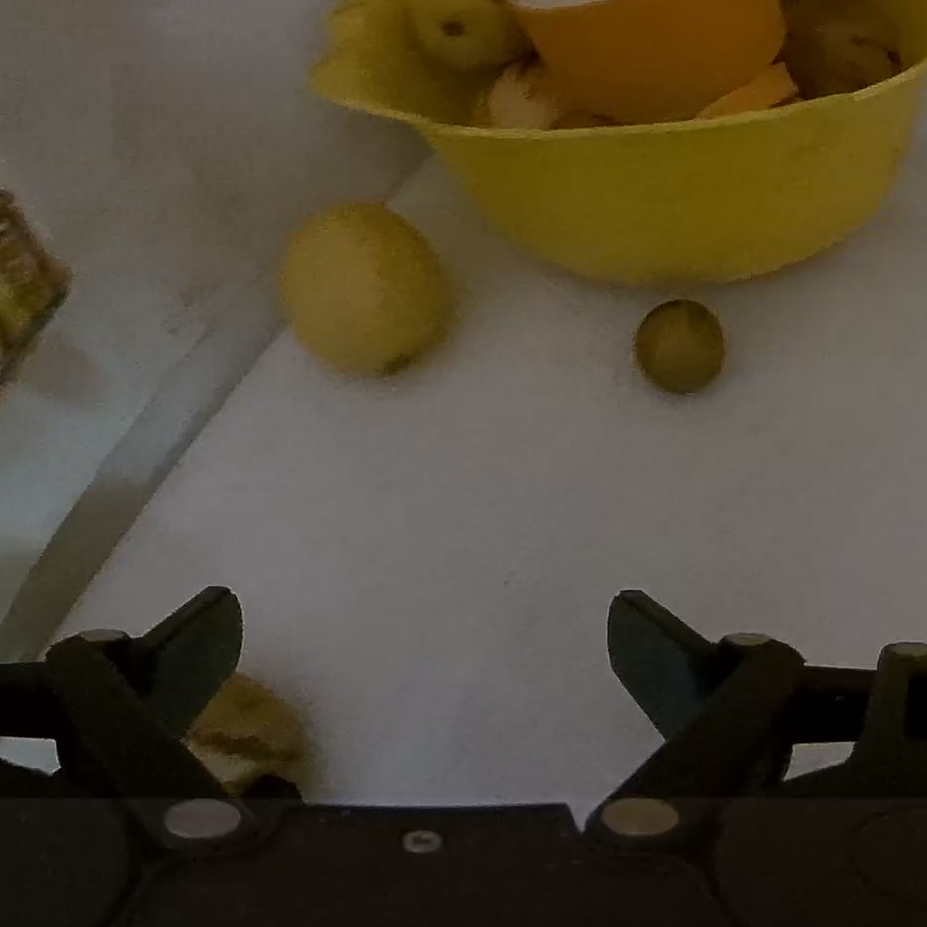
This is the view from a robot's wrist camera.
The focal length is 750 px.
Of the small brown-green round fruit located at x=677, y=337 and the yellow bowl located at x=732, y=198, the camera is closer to the yellow bowl.
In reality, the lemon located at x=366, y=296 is 52 mm wide.
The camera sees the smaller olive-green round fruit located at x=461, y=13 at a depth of 219 mm.
